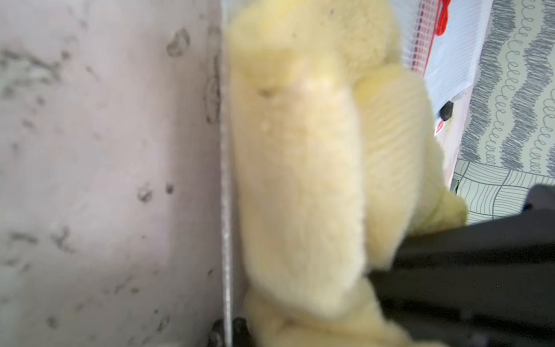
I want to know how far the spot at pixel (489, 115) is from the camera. about 54.3 cm
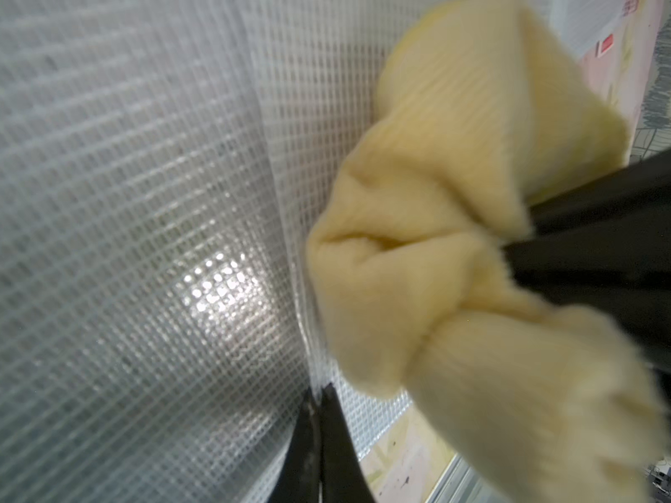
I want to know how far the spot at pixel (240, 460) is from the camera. about 8.0 cm
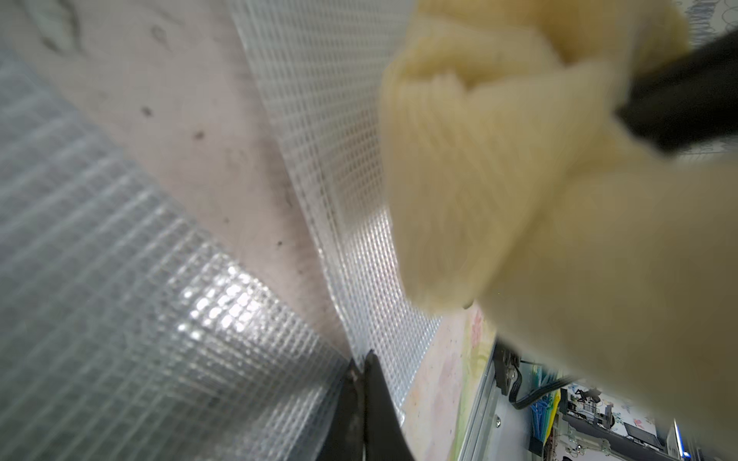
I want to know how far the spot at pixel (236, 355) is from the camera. about 5.7 cm
